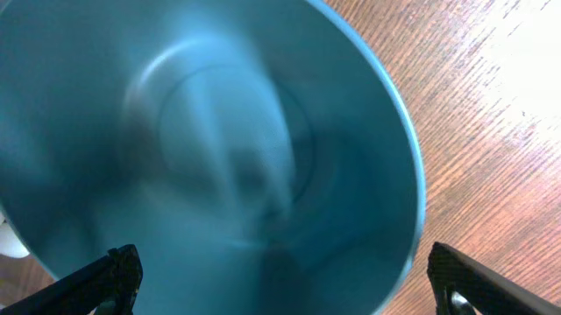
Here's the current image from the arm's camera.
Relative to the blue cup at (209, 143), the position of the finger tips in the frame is lower.
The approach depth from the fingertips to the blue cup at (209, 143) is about 8.0 cm.
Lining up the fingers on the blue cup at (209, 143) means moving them 4.0 cm to the left and 1.0 cm up.
